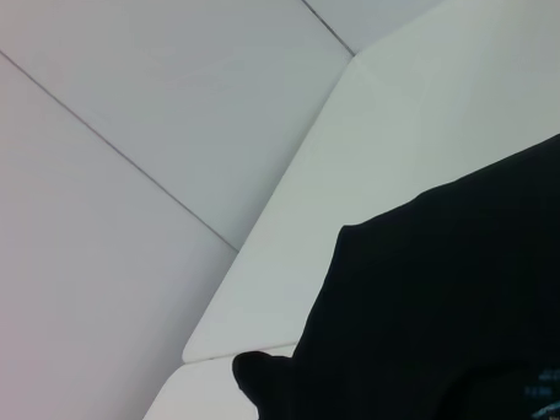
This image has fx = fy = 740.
The point at (555, 343) is how far from the camera in inches?
17.2 inches
The point at (91, 262) is how far from the camera in inches?
36.4 inches
The point at (170, 7) is how far from the camera in inches?
40.4 inches
The point at (176, 305) is how far from the camera in inches?
38.2 inches
The point at (203, 251) is how far from the camera in inches?
39.6 inches
The point at (284, 168) is how far from the camera in inches?
43.1 inches
I'd like the distance from the camera to the point at (6, 391). Measure in inches.
33.0 inches
